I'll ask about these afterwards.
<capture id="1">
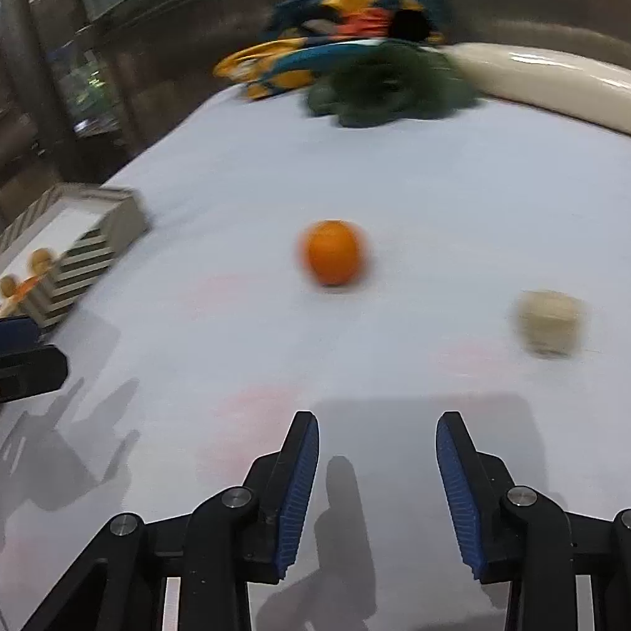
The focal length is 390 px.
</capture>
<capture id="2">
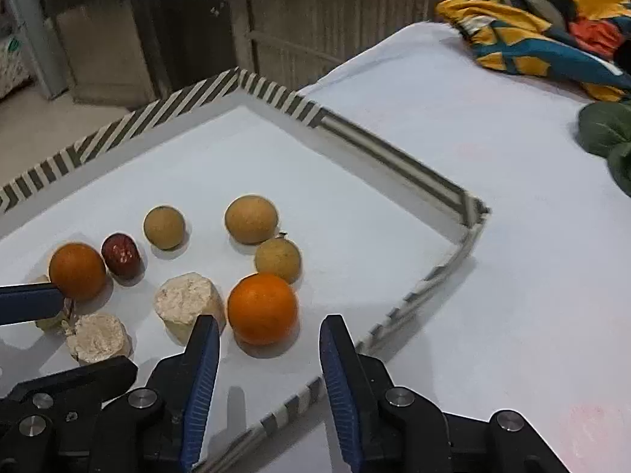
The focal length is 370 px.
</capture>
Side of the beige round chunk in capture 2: left.
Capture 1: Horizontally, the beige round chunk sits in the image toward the right.
